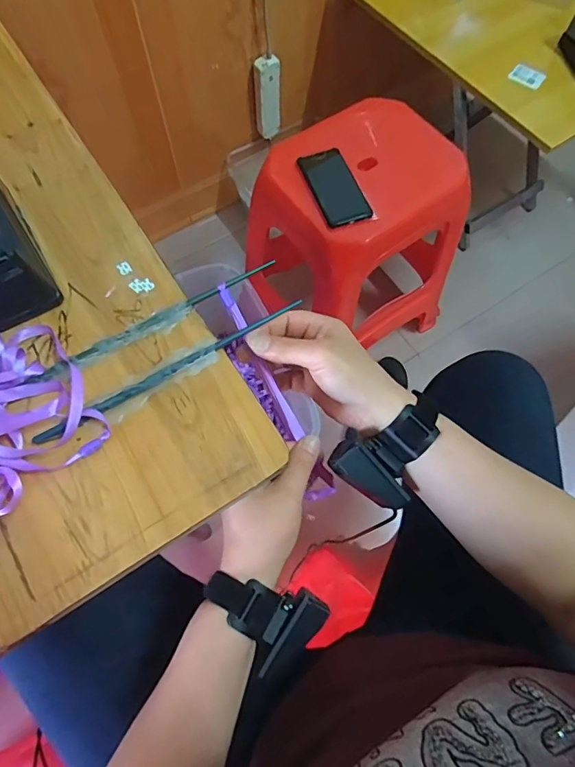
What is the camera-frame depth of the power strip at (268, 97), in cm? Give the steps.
Opposite edges: (267, 54), (266, 140)
Actual size parallel to the image plane ≈ 20.7 cm
Apparent size = sqrt((267 - 266)^2 + (140 - 54)^2) = 86 px
Focal length ≈ 460 px
Distance = focal length * actual size / apparent size = 460 * 20.7 / 86 = 110.7 cm
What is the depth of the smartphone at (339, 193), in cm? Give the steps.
Opposite edges: (316, 153), (352, 224)
Actual size parallel to the image plane ≈ 13.1 cm
Apparent size = sqrt((352 - 316)^2 + (224 - 153)^2) = 80 px
Distance = focal length * actual size / apparent size = 460 * 13.1 / 80 = 75.3 cm
